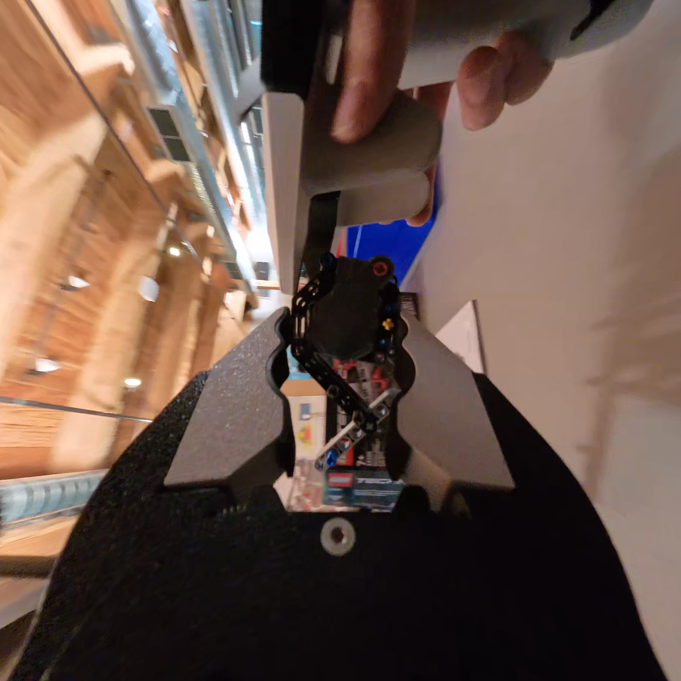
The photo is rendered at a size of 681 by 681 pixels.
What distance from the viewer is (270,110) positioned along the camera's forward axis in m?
0.091

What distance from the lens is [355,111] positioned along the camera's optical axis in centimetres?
9.2

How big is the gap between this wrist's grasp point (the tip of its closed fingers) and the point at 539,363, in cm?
14.2

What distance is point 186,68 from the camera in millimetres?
4570

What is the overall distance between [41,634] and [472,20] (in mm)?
185

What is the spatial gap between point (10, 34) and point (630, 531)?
14.085ft

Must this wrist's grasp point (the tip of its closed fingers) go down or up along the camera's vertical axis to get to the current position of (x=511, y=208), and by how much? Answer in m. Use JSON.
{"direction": "up", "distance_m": 0.091}

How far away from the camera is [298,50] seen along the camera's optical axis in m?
0.086

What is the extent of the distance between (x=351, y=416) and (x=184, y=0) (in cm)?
632.8

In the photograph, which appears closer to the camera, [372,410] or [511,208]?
[372,410]

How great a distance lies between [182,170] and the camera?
4.210m

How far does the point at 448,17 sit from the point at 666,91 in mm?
109

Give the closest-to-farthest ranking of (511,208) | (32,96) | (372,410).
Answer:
(372,410) → (511,208) → (32,96)

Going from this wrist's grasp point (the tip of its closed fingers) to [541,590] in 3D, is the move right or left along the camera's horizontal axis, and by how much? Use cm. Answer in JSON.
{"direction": "right", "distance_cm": 3.1}

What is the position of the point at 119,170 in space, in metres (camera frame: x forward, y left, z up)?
(3.523, 2.722, 2.097)

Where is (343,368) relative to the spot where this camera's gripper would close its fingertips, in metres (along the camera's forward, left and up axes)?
(0.255, -0.004, -0.054)

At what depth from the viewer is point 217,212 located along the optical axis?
451.5 cm

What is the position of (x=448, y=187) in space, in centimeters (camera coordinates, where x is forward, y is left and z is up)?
(35.1, -13.3, 18.8)

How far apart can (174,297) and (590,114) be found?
5.527m

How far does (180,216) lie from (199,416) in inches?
232.64

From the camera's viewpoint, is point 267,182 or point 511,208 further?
point 511,208

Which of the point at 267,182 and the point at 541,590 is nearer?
the point at 541,590

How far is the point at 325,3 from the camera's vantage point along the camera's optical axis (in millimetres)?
86

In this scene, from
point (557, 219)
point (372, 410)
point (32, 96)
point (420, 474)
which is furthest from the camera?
point (32, 96)

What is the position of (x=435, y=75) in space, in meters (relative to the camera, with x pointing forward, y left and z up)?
(0.115, -0.038, 0.107)

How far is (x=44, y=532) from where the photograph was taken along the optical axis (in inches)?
84.18

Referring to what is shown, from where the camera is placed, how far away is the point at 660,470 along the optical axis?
12.0cm
